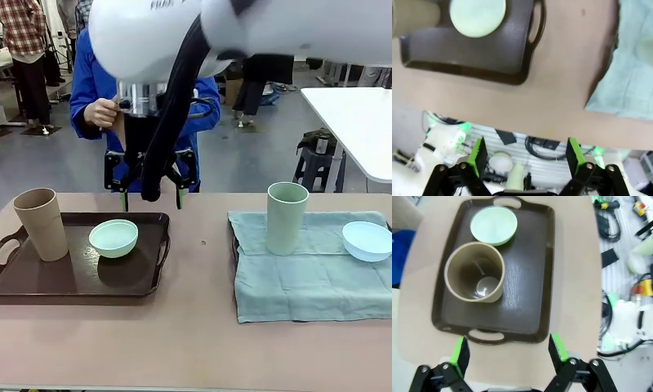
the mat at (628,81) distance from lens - 31.9 cm
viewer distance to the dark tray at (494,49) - 32.3 cm
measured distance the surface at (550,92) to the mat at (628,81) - 21.6 cm
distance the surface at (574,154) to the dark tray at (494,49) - 29.0 cm
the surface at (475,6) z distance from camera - 23.4 cm
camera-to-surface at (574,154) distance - 11.0 cm
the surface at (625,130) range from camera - 40.4 cm
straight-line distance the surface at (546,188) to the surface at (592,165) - 89.9 cm
